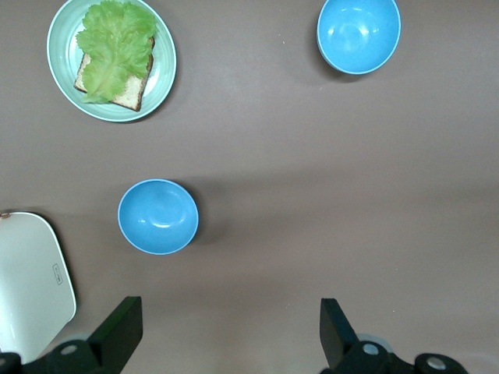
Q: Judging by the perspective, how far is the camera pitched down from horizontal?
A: 77 deg
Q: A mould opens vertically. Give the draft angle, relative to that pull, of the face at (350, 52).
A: 83 deg
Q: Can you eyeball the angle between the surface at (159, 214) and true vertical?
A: 87 deg
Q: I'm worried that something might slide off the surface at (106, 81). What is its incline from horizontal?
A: 17 deg
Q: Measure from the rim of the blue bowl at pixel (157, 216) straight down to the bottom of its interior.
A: 4.1 cm
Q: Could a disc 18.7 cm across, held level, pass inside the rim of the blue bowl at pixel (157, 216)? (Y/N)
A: N
